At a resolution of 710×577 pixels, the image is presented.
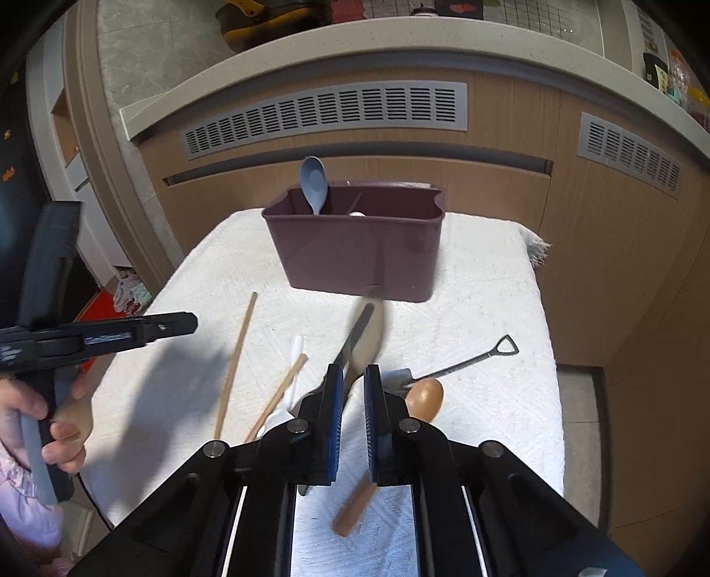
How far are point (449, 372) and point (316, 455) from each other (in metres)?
0.19

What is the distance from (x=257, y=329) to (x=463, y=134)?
0.40 metres

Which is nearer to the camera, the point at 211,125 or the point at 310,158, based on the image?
the point at 310,158

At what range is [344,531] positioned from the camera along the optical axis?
14.6 centimetres

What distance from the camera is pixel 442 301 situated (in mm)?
295

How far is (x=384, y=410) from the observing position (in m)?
0.09

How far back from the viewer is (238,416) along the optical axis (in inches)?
8.78

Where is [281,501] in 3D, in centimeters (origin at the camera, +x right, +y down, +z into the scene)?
(-1.6, 4.5, 4.7)

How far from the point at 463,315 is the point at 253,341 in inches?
9.03

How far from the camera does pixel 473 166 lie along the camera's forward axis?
0.37 meters

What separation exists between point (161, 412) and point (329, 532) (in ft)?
0.70

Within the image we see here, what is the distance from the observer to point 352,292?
0.31 meters

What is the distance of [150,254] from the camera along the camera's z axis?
2.038 ft

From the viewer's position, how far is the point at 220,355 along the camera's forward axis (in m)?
0.28

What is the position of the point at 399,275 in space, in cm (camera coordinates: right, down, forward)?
(4.7, -2.6, 27.8)

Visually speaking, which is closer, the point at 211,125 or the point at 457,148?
the point at 457,148

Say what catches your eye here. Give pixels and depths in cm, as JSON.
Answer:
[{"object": "blue spoon", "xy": [313, 182], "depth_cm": 30.4}, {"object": "maroon utensil caddy", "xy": [355, 253], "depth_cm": 27.1}, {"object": "white utensil", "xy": [295, 351], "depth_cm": 27.1}, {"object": "wooden chopstick", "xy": [233, 360], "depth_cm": 27.0}, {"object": "small metal shovel-shaped spoon", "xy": [471, 360], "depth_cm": 23.8}, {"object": "wooden spoon", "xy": [424, 395], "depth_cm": 20.3}]

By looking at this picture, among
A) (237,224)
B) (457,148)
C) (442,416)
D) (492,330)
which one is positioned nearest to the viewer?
(442,416)
